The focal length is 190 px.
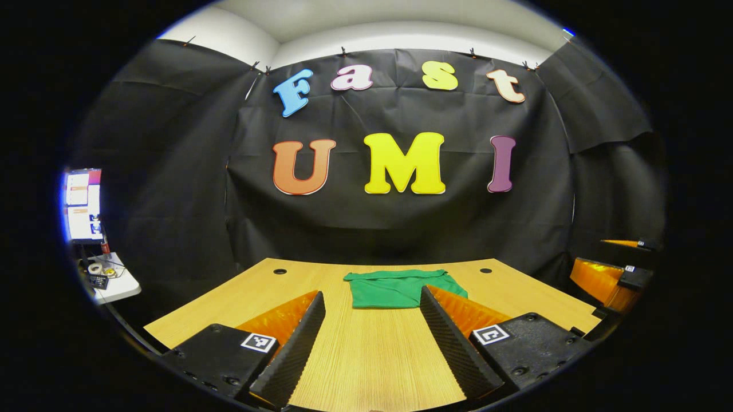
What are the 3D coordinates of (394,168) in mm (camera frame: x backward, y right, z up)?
(-715, 113, 191)

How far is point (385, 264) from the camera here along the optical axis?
765 mm

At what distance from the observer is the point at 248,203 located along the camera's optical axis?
759 mm

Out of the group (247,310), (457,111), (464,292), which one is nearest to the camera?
(247,310)

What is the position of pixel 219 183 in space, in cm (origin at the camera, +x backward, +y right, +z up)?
(-67.7, -72.5, 14.6)

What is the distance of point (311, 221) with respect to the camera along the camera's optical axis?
746 millimetres

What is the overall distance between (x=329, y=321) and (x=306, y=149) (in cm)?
73.7

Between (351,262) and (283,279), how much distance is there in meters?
0.316

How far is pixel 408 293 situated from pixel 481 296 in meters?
0.231

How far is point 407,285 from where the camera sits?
1.761 feet

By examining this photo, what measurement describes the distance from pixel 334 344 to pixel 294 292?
251 mm

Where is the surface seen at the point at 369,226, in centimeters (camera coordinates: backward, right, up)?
(-74.1, 0.9, -7.7)

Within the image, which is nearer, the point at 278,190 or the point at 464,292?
the point at 464,292

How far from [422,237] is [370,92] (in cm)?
78.3

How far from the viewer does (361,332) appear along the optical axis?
12.30 inches

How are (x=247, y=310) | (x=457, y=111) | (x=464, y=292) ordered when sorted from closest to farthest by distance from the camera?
(x=247, y=310) < (x=464, y=292) < (x=457, y=111)

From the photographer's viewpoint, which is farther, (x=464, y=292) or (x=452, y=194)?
(x=452, y=194)

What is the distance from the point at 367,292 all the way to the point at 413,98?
35.62 inches

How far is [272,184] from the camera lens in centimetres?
73.7

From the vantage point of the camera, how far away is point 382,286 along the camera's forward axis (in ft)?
1.750

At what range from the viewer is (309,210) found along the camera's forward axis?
741 millimetres

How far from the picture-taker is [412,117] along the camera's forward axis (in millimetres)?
691
